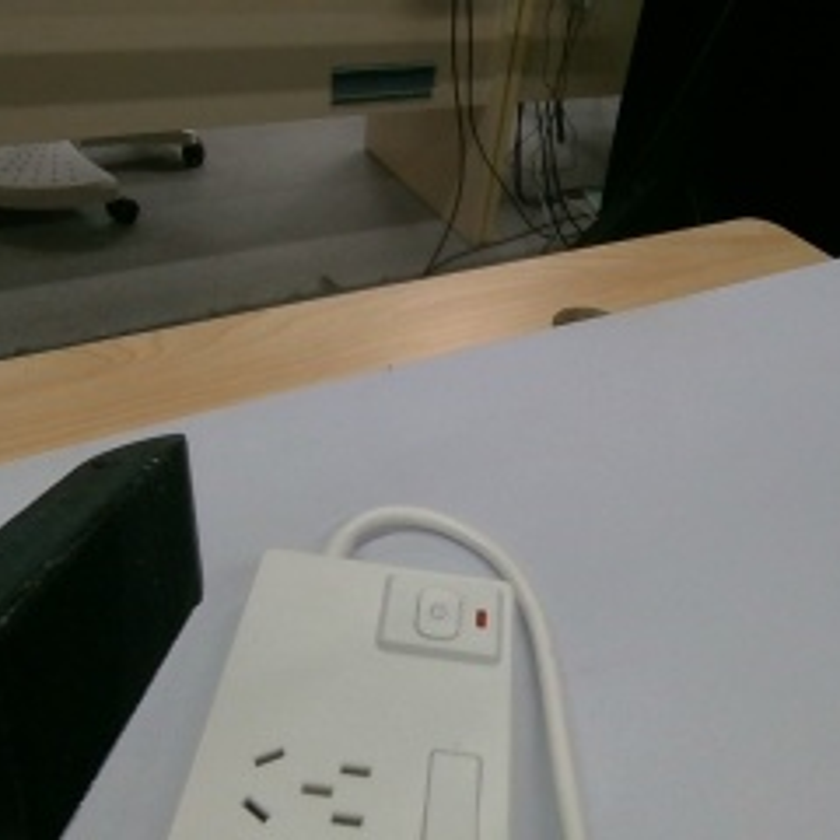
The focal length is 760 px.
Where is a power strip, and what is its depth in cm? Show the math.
Position in the image: (358, 726)
Edges: (218, 694), (508, 700)
Span in the image = √((508 - 218)² + (700 - 694)²) = 290 px
Physical span ≈ 8.3 cm
Depth = focal length · physical span / span in the image = 760 · 8.3 / 290 = 21.8 cm
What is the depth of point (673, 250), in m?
0.545
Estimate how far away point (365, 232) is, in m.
1.773
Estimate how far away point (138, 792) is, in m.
0.215
